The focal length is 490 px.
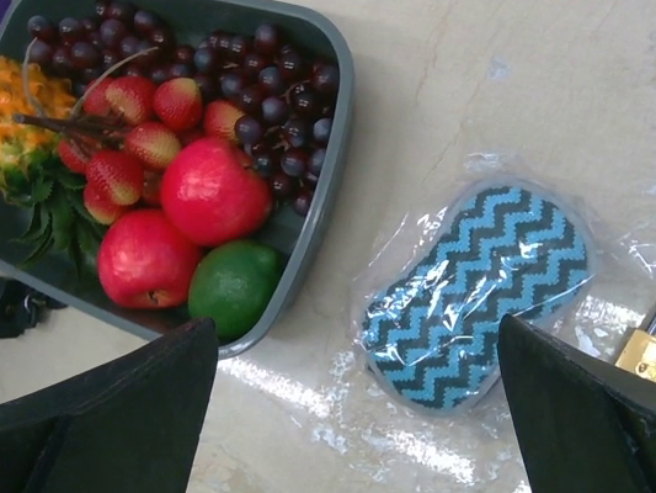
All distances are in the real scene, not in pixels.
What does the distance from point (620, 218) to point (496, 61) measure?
14.1 cm

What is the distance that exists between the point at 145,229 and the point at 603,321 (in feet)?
1.044

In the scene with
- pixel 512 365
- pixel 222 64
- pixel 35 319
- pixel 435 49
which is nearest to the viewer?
pixel 512 365

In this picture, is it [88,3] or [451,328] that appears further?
[88,3]

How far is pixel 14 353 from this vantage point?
486mm

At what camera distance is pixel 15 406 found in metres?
0.083

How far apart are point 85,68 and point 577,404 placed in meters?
0.447

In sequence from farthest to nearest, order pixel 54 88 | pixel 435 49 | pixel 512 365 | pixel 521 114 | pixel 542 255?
pixel 54 88, pixel 435 49, pixel 521 114, pixel 542 255, pixel 512 365

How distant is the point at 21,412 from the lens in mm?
78

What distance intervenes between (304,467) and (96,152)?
0.900 feet

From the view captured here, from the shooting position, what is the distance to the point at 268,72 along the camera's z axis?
351 millimetres

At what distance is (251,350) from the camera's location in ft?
1.277

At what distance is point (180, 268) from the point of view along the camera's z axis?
358 millimetres

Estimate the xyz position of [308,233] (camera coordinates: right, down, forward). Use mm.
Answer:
(-12, -8, 315)

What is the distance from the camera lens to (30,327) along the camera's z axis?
1.512 feet

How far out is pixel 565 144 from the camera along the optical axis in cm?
32.0

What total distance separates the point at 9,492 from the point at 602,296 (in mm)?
322

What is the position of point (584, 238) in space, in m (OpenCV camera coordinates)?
(0.144, -0.005, 0.263)

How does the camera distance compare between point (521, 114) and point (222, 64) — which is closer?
point (521, 114)

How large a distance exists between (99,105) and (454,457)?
37.5cm

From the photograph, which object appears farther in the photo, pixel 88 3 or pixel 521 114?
pixel 88 3

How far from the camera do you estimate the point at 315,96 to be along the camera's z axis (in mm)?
343

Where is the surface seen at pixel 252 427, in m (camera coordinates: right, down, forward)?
(-0.059, 0.143, 0.380)
